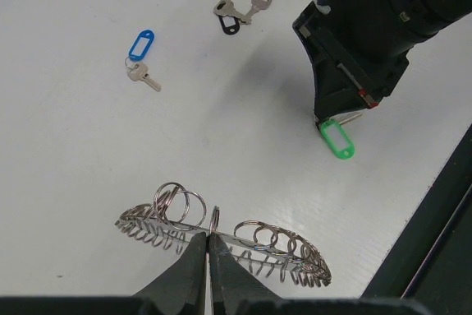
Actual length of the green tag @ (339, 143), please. 4.8 cm.
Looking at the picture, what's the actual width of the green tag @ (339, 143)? 2.3 cm.
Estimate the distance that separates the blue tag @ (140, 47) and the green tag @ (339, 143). 27.8 cm.
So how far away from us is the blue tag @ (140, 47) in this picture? 41.8 cm.
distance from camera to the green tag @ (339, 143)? 35.6 cm.
